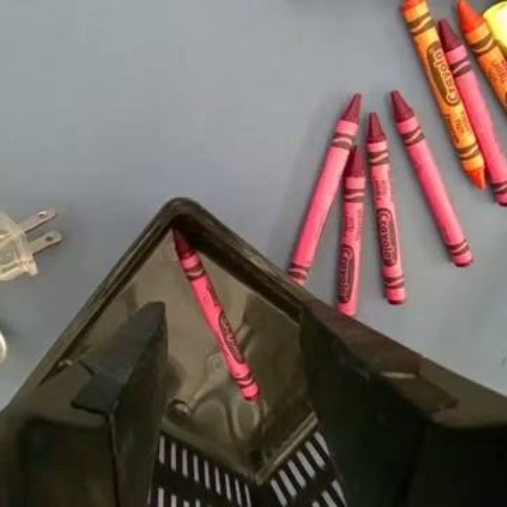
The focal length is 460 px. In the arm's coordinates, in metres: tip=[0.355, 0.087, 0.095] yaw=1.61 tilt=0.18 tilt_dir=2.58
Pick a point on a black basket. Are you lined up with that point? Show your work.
Black basket: pixel (218, 421)
Where the gripper would land: (190, 249)
Gap right in the image ≈ 0.016 m
Gap up in the image ≈ -0.091 m
Image right, in the arm's axes = (cos(yaw), sin(yaw)) = (cos(1.61), sin(1.61)) = (-0.039, 0.999)
Image up, in the arm's axes = (-sin(yaw), cos(yaw)) = (-0.999, -0.039)
Move = gap right · image right + gap up · image up = 0.016 · (-0.039, 0.999) + (-0.091) · (-0.999, -0.039) = (0.090, 0.020) m
Goal = tip + move = (0.355, 0.087) + (0.090, 0.020) = (0.445, 0.107) m
Length of the move = √(0.090² + 0.020²) = 0.092 m
Lined up (within 0.02 m)? 0.092 ≥ 0.02, so no
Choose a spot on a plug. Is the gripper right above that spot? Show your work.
Plug: pixel (0, 247)
Where the gripper would land: (190, 249)
Gap right in the image ≈ -0.074 m
Gap up in the image ≈ 0.007 m
Image right, in the arm's axes = (cos(yaw), sin(yaw)) = (cos(1.61), sin(1.61)) = (-0.039, 0.999)
Image up, in the arm's axes = (-sin(yaw), cos(yaw)) = (-0.999, -0.039)
Move = gap right · image right + gap up · image up = -0.074 · (-0.039, 0.999) + 0.007 · (-0.999, -0.039) = (-0.004, -0.074) m
Goal = tip + move = (0.355, 0.087) + (-0.004, -0.074) = (0.351, 0.013) m
Length of the move = √((-0.004)² + (-0.074)²) = 0.074 m
Lined up (within 0.02 m)? 0.074 ≥ 0.02, so no
